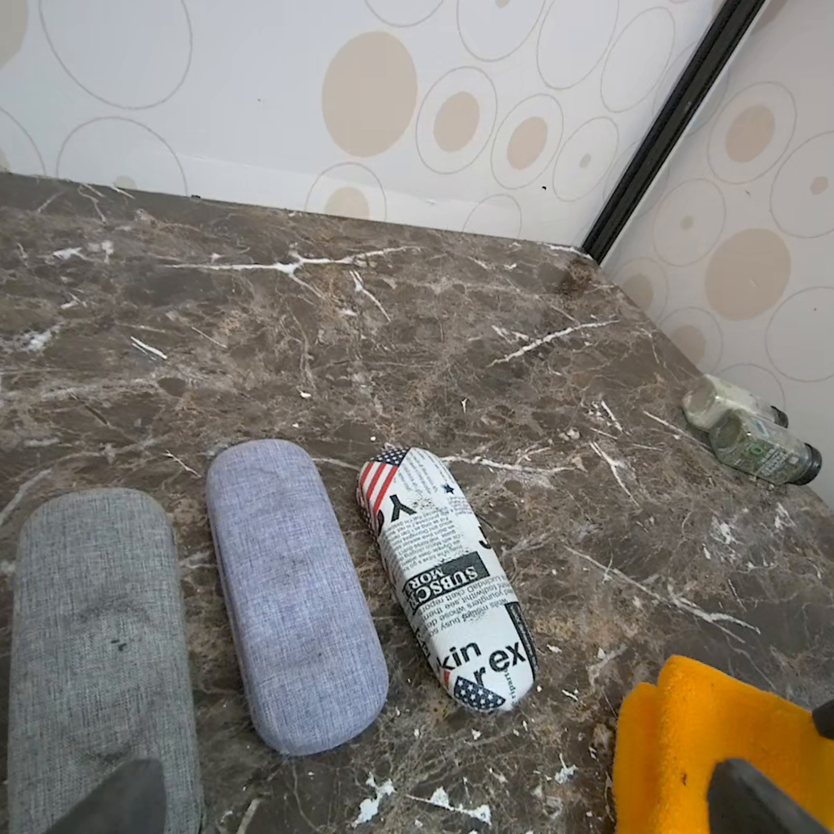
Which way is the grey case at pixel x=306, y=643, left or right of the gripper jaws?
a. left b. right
a
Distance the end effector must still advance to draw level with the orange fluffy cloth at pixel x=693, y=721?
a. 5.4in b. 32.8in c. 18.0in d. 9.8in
a
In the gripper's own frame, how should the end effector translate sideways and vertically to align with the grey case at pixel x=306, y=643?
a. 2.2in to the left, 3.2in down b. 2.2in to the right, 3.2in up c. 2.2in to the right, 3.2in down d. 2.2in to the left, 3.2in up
a
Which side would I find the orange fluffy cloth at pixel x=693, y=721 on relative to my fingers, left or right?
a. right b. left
a
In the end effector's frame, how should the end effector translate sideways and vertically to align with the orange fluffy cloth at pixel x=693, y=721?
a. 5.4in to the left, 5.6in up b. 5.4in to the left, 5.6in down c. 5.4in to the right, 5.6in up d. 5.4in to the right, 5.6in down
d
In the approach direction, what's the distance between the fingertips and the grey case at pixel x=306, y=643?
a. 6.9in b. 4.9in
b
